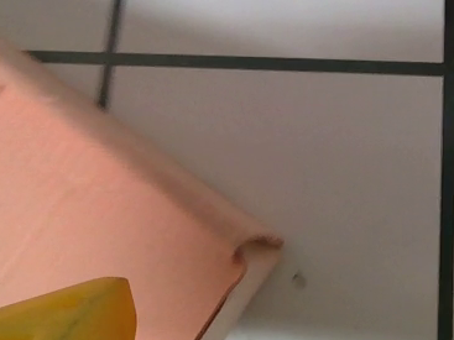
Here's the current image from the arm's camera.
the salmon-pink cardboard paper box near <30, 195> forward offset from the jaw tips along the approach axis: 0.050 m.
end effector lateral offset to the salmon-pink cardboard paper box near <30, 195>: Left by 0.079 m.
